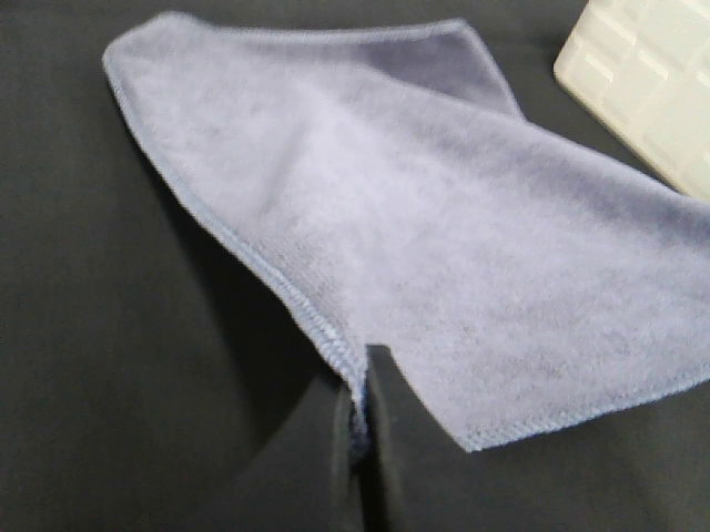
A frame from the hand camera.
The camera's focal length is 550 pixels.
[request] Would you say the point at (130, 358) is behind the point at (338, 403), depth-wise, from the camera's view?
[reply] Yes
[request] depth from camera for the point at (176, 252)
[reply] 25.7 centimetres
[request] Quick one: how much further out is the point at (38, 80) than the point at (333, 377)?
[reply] 20.7 centimetres
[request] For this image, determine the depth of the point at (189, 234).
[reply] 26.7 centimetres
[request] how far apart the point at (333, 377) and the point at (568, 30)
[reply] 65.4 centimetres
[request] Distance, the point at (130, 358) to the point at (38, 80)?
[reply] 18.5 centimetres
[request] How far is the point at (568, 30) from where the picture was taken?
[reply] 63.9 centimetres
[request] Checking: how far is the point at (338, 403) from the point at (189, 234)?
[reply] 19.4 centimetres
